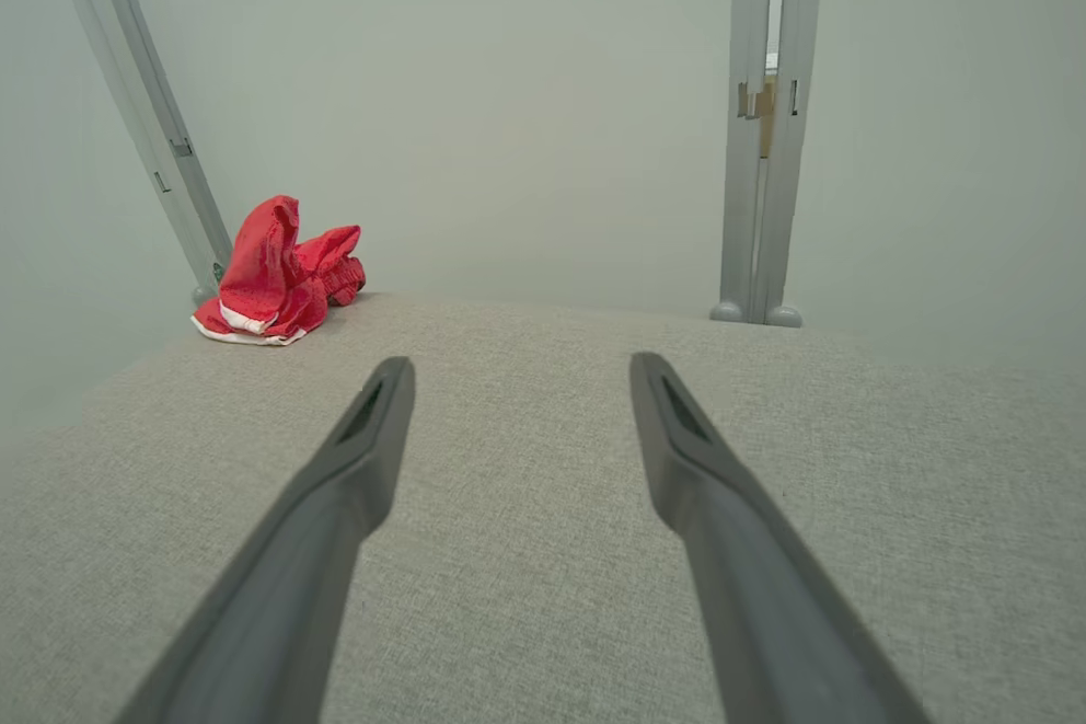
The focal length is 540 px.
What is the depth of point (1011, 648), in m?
0.178
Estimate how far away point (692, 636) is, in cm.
20.1
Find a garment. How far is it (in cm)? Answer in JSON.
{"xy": [277, 274], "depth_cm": 47.4}
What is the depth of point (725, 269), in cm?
68.0
